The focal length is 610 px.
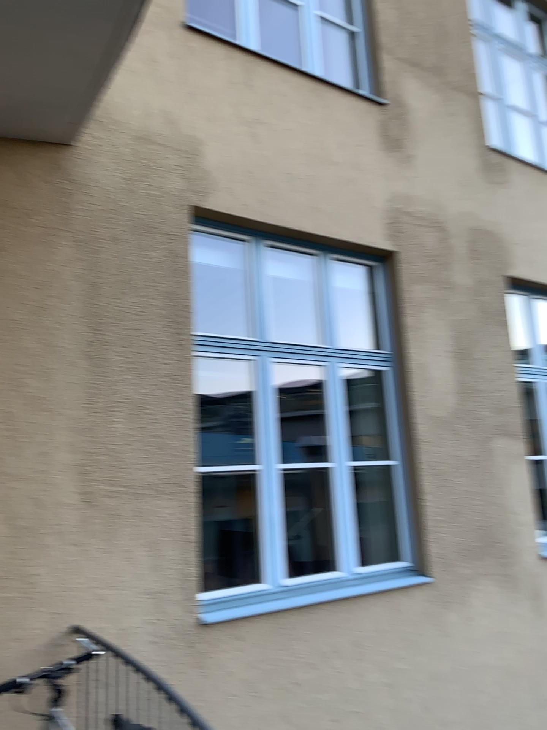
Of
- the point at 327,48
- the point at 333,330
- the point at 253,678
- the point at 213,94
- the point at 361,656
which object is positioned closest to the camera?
the point at 253,678

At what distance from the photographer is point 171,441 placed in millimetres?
3455

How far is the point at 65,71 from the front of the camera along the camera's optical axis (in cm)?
278

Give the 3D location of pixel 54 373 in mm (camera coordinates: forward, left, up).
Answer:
(3180, 1144, -86)

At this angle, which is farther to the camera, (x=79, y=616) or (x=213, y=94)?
(x=213, y=94)

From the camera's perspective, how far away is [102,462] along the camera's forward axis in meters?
3.23

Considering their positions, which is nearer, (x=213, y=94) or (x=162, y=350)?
(x=162, y=350)

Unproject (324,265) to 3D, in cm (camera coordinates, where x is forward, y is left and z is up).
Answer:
(455, -39, 69)

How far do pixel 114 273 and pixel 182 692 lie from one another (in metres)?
2.32

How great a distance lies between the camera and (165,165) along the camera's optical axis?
3.80 meters

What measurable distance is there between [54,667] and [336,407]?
2.49 meters

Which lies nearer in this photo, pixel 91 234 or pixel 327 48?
pixel 91 234

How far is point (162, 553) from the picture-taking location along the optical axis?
330cm

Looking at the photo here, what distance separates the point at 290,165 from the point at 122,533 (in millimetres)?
2747

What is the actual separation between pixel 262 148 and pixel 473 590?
3561 millimetres

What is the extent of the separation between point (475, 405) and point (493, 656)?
186 cm

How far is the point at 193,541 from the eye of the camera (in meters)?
3.41

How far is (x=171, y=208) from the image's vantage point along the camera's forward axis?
148 inches

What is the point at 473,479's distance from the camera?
4742 millimetres

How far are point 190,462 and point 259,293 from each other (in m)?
1.30

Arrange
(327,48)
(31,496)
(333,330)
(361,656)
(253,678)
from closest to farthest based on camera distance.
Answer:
(31,496), (253,678), (361,656), (333,330), (327,48)

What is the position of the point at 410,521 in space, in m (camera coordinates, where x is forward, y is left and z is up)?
(4.41, -1.00, -1.20)

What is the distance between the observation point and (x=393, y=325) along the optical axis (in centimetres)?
475
